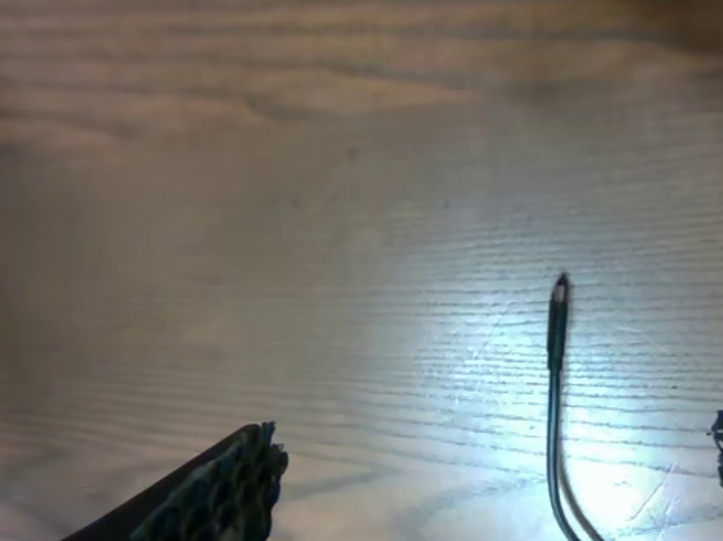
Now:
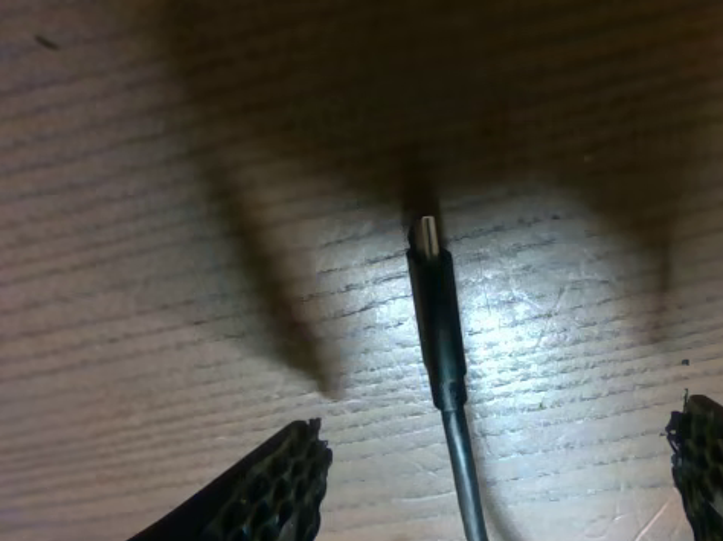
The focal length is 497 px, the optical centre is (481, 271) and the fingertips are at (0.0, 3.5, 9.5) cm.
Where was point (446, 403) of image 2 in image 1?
[552, 381]
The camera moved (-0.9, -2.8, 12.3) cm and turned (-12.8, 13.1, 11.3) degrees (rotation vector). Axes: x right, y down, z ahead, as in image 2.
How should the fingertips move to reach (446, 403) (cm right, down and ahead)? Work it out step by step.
Match in image 1: (552, 381)
Lens distortion: small
With the camera's turn undone = (552, 381) rotated by (12.8, -13.1, -11.3) degrees = (446, 264)
Parallax in y = 264 − 403 = -139 px
Pixels from centre = 264 − 271 = -7 px
Depth = (focal length × move down − pixels from centre × move ahead) / parallax = (497 × (-2.8) − (-7) × 12.3) / (-139) = (-1391.6 − (-86.1)) / (-139) = -1305.5 / (-139) = 9.4 cm
Right of the camera = (x − centre x) × depth / focal length = (446 − 481) × 9.4 / 497 = -0.7 cm
Down from the camera = (y − centre y) × depth / focal length = (403 − 271) × 9.4 / 497 = 2.5 cm
From the fingertips = (right, down, depth) − fingertips = (-0.7, 2.5, 9.4) − (0.0, 3.5, 9.5) = (-0.7, -1.0, -0.1) cm
If I closed now, would that point be between the fingertips? yes
